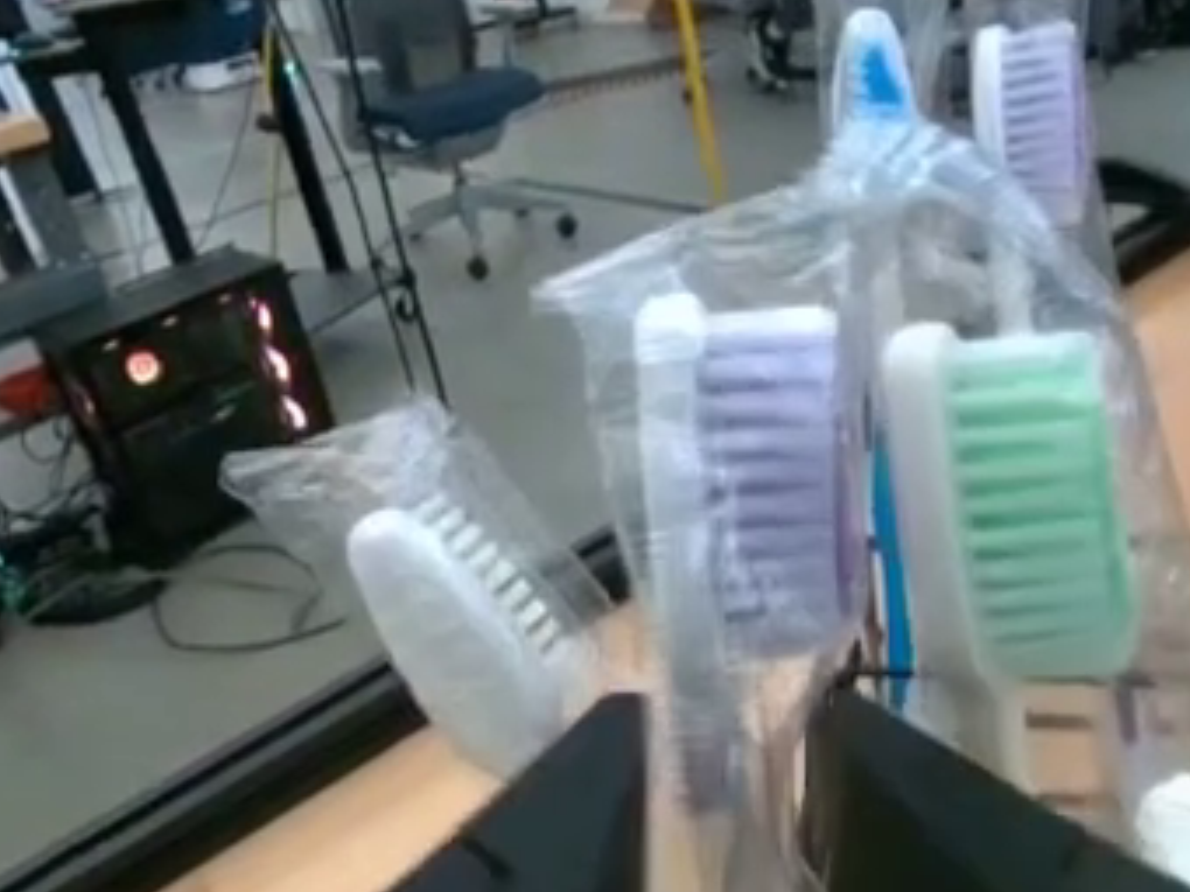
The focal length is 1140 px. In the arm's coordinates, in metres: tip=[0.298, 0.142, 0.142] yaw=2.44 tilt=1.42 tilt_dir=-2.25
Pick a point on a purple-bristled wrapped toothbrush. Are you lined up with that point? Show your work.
Purple-bristled wrapped toothbrush: at (768, 491)
Going straight down, the gripper lands at: (723, 730)
Offset right in the image ≈ 0.006 m
Offset up in the image ≈ -0.003 m
Image right, in the arm's axes = (cos(yaw), sin(yaw)) = (cos(2.44), sin(2.44)) = (-0.764, 0.645)
Image up, in the arm's axes = (-sin(yaw), cos(yaw)) = (-0.645, -0.764)
Move = offset right · image right + offset up · image up = 0.006 · (-0.764, 0.645) + (-0.003) · (-0.645, -0.764) = (-0.003, 0.006) m
Goal = tip + move = (0.298, 0.142) + (-0.003, 0.006) = (0.295, 0.148) m
Length of the move = √((-0.003)² + 0.006²) = 0.007 m
Lined up (within 0.02 m)? 0.007 < 0.02, so yes
